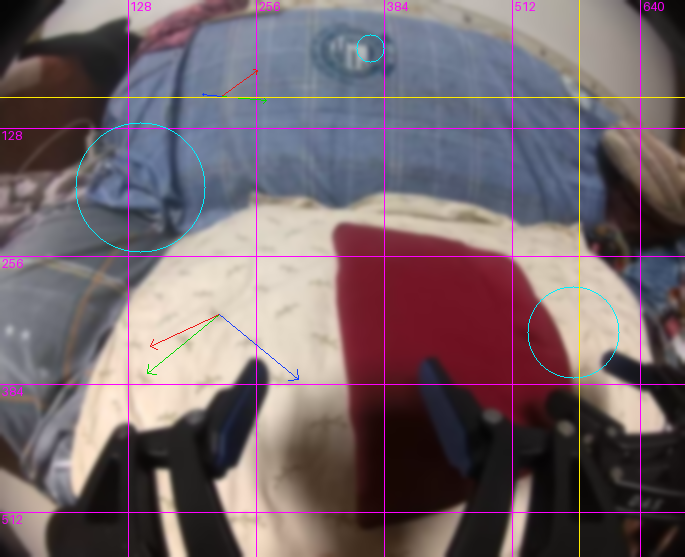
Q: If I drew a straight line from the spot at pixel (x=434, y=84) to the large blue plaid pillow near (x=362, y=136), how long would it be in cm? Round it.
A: 21
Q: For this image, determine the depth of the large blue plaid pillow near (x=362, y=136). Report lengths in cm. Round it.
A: 47
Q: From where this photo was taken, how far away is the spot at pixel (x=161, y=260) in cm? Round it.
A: 41
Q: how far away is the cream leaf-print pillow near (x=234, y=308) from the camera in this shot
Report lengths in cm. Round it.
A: 30
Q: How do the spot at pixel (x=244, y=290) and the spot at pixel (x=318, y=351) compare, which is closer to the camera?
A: spot at pixel (x=318, y=351)
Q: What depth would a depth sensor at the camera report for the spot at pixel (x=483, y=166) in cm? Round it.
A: 49
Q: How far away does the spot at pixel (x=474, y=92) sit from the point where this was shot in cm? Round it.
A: 44
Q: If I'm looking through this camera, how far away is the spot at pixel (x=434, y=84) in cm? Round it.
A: 44
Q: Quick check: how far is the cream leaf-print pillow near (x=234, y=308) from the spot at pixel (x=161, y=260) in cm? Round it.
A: 24
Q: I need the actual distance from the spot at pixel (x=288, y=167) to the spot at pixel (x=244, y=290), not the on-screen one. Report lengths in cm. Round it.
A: 28
